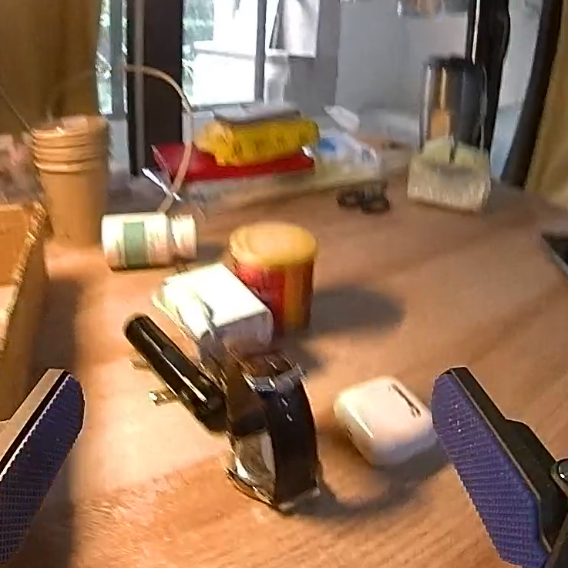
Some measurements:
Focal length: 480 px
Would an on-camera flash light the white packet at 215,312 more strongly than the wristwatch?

No.

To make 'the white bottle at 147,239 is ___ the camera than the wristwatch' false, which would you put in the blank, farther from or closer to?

Closer to.

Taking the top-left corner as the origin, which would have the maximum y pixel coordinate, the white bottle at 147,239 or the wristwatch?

The wristwatch.

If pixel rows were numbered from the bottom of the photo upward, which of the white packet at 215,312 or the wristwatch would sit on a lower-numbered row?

The wristwatch.

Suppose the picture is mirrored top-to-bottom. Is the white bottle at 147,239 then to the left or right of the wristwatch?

Left.

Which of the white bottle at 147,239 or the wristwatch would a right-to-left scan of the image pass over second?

The white bottle.

